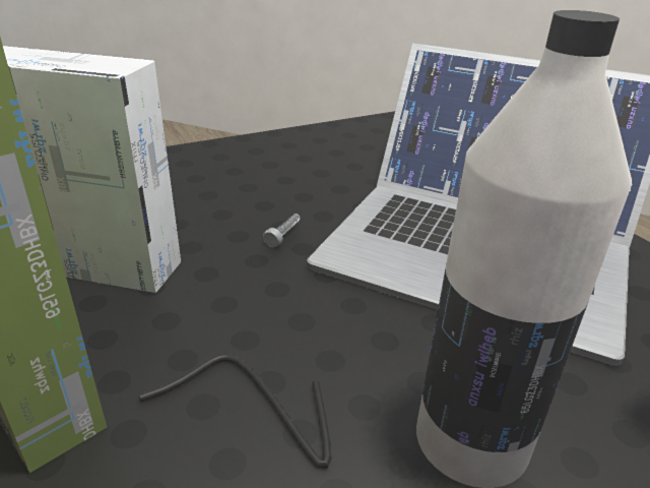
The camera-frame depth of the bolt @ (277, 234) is 64.1 cm.
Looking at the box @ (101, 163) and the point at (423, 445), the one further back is the box @ (101, 163).
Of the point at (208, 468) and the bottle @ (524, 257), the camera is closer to the bottle @ (524, 257).
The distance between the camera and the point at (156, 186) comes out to 54.0 cm.
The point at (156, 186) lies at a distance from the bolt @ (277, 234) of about 15.7 cm.
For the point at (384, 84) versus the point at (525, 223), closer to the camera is the point at (525, 223).
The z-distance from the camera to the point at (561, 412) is 45.5 cm.
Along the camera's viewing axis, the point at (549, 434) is 43.5 cm out.
